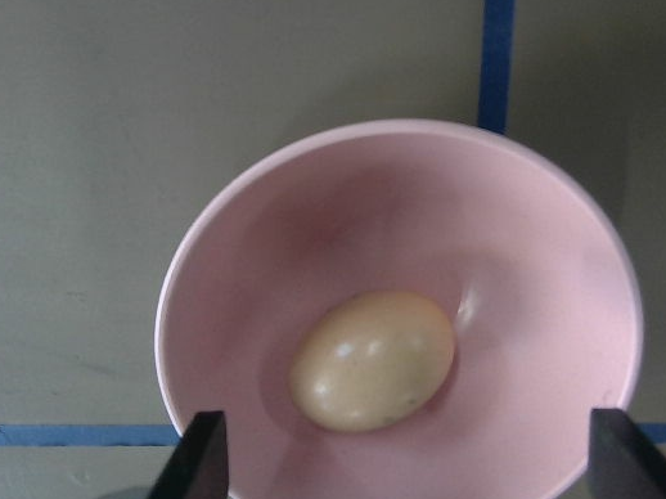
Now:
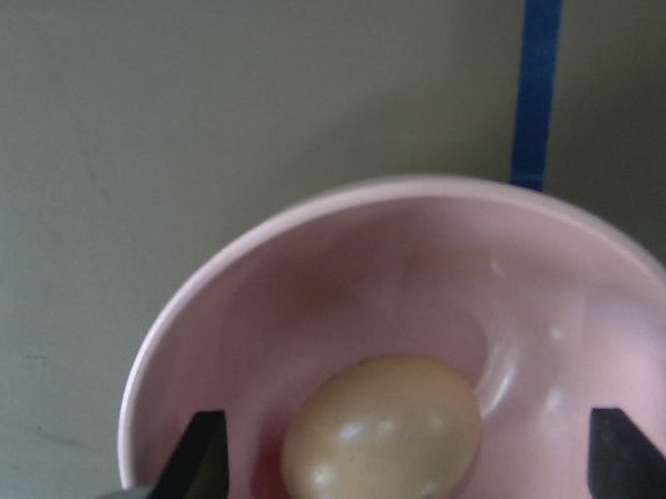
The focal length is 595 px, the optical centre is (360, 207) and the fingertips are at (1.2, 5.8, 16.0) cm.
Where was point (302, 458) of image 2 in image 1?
[306, 372]
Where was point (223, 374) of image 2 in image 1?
[239, 301]
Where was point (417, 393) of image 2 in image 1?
[401, 317]
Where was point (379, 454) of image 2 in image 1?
[371, 368]
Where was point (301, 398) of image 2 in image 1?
[305, 326]
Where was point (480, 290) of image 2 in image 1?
[453, 233]
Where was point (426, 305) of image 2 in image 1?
[408, 246]
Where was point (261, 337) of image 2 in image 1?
[270, 271]
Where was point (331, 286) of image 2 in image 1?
[327, 228]
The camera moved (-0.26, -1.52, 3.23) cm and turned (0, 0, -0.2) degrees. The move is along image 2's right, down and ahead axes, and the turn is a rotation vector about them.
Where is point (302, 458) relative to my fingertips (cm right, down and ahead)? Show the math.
Match in image 1: (306, 372)
Lens distortion: small
Without the rotation = (306, 372) rotated by (0, 0, 0.2) degrees = (305, 372)
Parallax in y = 372 − 458 = -86 px
Pixels from centre = 372 − 207 = 165 px
Depth = (focal length × move down − pixels from centre × move ahead) / parallax = (595 × (-1.52) − 165 × 3.23) / (-86) = (-904.4 − 532.95) / (-86) = -1437.35 / (-86) = 16.7 cm
Right of the camera = (x − centre x) × depth / focal length = (302 − 360) × 16.7 / 595 = -1.6 cm
Down from the camera = (y − centre y) × depth / focal length = (458 − 207) × 16.7 / 595 = 7.0 cm
Offset = (right, down, depth) − fingertips = (-1.6, 7.0, 16.7) − (1.2, 5.8, 16.0) = (-2.8, 1.2, 0.7) cm
Would the fingertips close on that exact spot? maybe
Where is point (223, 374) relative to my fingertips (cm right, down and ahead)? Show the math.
Match in image 1: (239, 301)
Lens distortion: small
Without the rotation = (239, 301) rotated by (0, 0, 0.2) degrees = (239, 301)
Parallax in y = 301 − 374 = -73 px
Pixels from centre = 301 − 207 = 94 px
Depth = (focal length × move down − pixels from centre × move ahead) / parallax = (595 × (-1.52) − 94 × 3.23) / (-73) = (-904.4 − 303.62) / (-73) = -1208.02 / (-73) = 16.5 cm
Right of the camera = (x − centre x) × depth / focal length = (223 − 360) × 16.5 / 595 = -3.8 cm
Down from the camera = (y − centre y) × depth / focal length = (374 − 207) × 16.5 / 595 = 4.6 cm
Offset = (right, down, depth) − fingertips = (-3.8, 4.6, 16.5) − (1.2, 5.8, 16.0) = (-5.0, -1.2, 0.5) cm
Would the fingertips close on that exact spot? no
